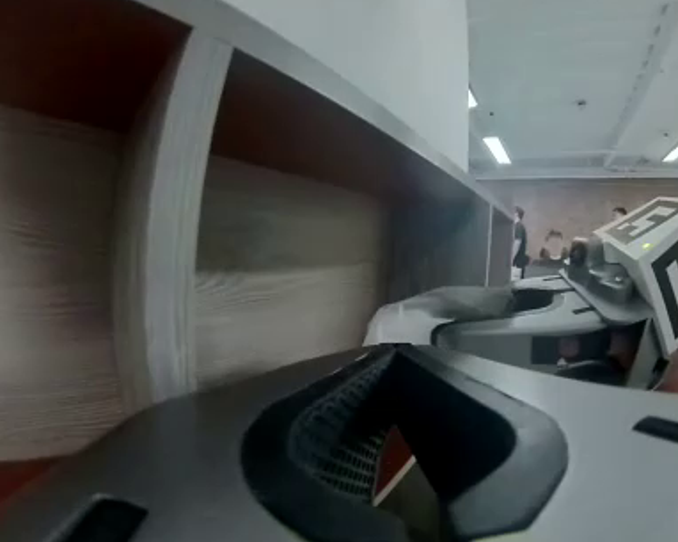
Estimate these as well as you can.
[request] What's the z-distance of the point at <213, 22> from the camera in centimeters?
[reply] Looks like 4.7 centimetres.
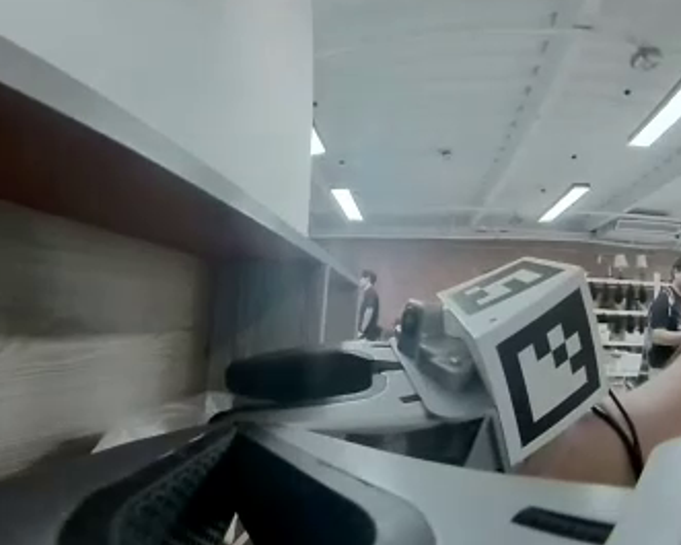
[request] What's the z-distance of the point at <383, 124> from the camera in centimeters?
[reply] Looks like 288.0 centimetres.
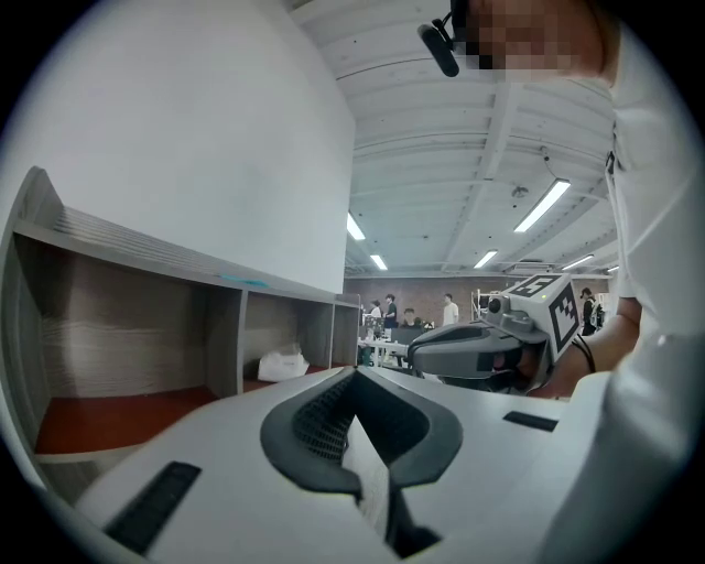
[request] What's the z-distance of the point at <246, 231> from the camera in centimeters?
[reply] Looks like 36.1 centimetres.
